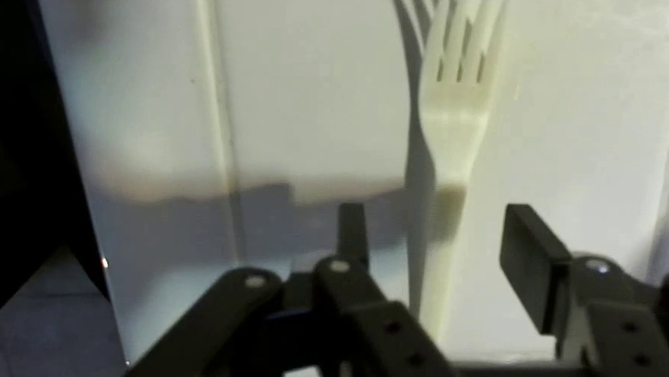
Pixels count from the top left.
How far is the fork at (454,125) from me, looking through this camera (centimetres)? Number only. 19.3
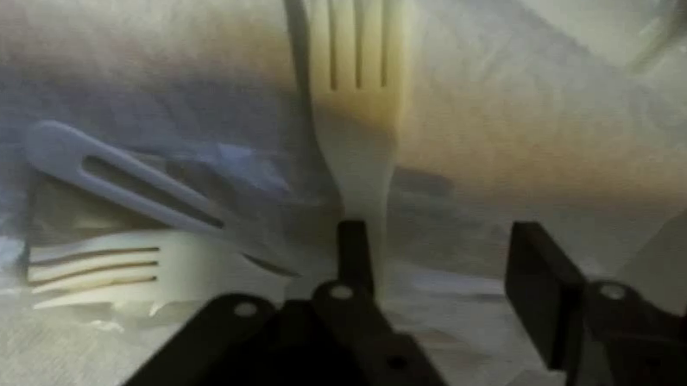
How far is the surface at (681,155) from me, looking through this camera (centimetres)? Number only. 16.2
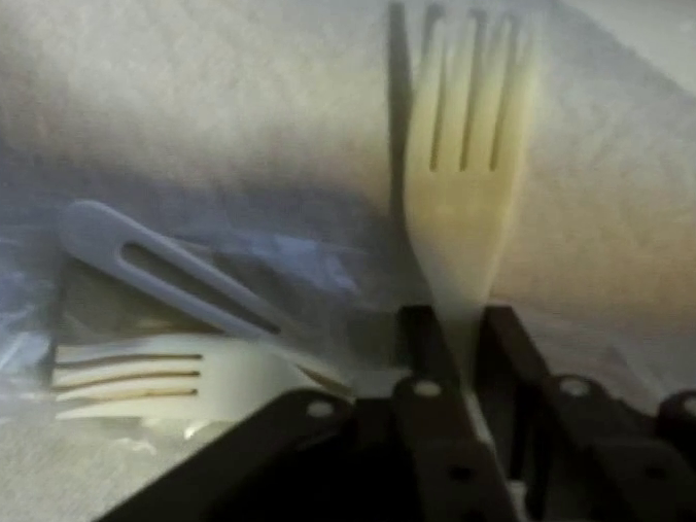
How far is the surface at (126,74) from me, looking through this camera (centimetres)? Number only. 12.4
